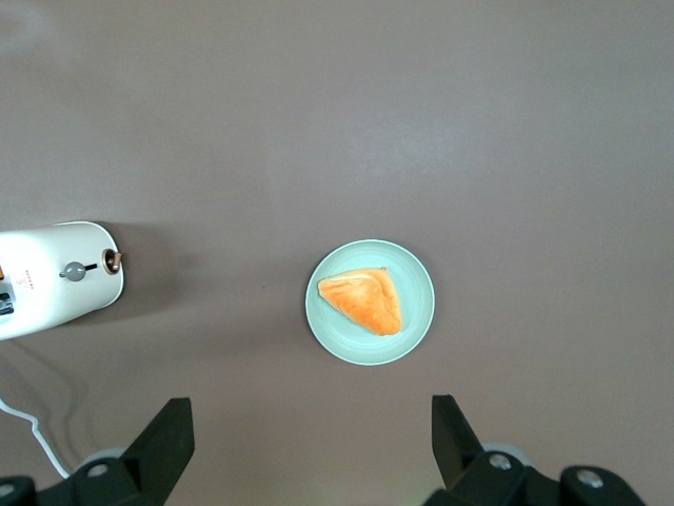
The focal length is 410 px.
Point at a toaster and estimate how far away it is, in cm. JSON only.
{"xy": [46, 300], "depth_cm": 48.2}
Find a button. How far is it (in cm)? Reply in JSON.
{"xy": [74, 271], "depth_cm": 49.3}
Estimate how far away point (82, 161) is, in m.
0.616
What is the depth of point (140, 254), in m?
0.636
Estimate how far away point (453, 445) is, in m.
0.109
